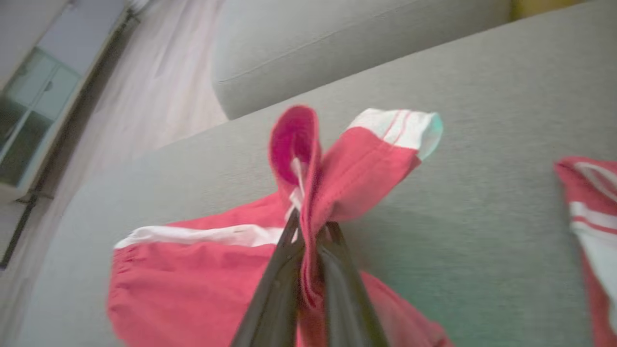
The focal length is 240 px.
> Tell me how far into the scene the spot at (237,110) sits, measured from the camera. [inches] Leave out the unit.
20.4
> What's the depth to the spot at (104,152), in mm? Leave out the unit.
1467
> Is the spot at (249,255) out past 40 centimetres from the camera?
No.
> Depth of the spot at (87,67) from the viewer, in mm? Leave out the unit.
1871
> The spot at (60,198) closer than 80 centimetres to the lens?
No.
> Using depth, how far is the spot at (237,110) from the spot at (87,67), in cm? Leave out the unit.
230.7
